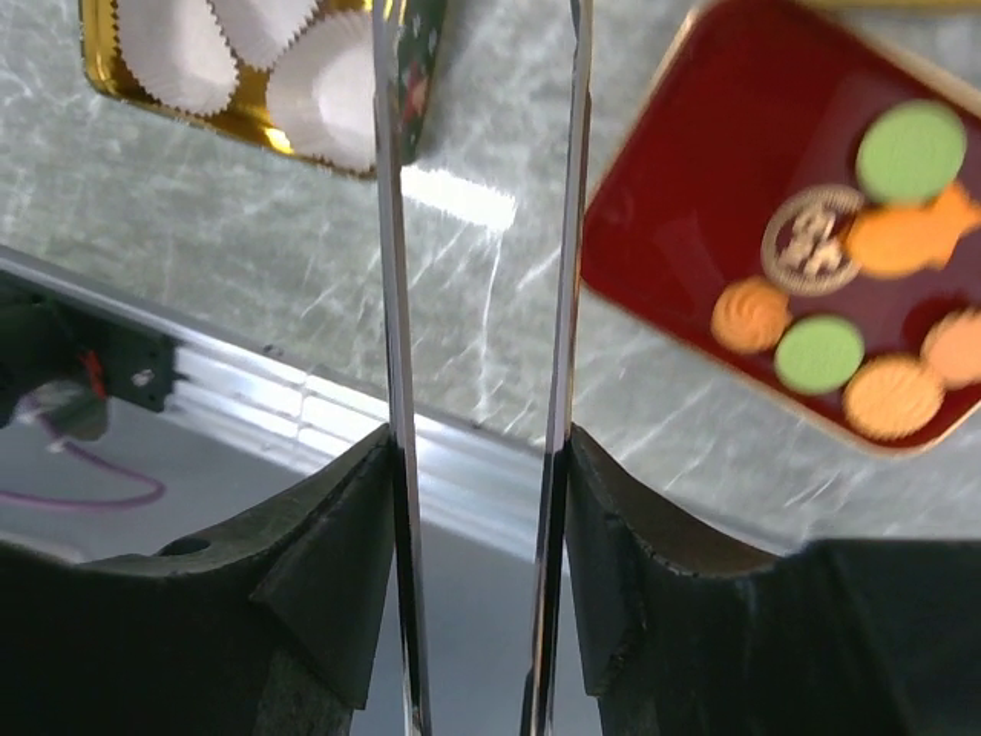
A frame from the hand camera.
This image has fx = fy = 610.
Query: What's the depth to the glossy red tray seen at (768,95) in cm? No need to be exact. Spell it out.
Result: thirty centimetres
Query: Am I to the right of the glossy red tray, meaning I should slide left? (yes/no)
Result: no
